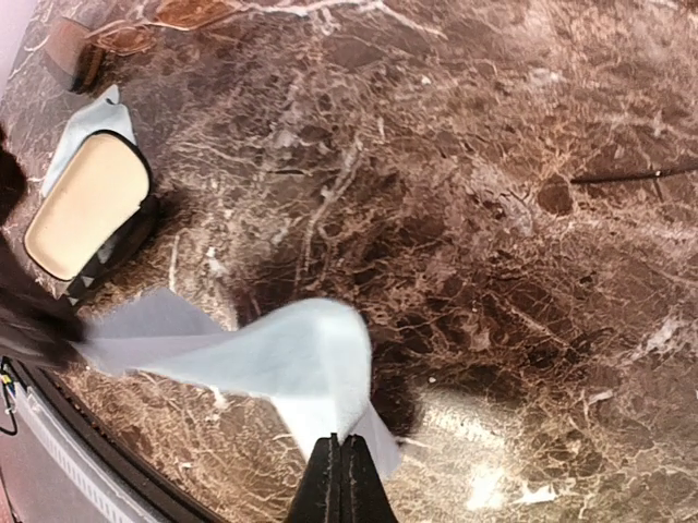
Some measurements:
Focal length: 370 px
I want the one farther from the camera, the spot at column 600, row 124 or the spot at column 132, row 180. Answer: the spot at column 132, row 180
Report the depth value at the spot at column 292, row 101. Answer: around 7.3 inches
Calculate the distance from the spot at column 81, row 60 to the spot at column 292, row 101. Answer: around 9.1 inches
The spot at column 657, row 332 and the spot at column 208, row 311: which is further from the camera? Answer: the spot at column 208, row 311
What's the depth of the spot at column 314, row 133 in this frame? Answer: around 7.1 inches
Give me the depth of the spot at column 81, row 60. Answer: around 9.6 inches
The spot at column 208, row 311 and the spot at column 314, row 133: distance? Answer: around 4.5 inches
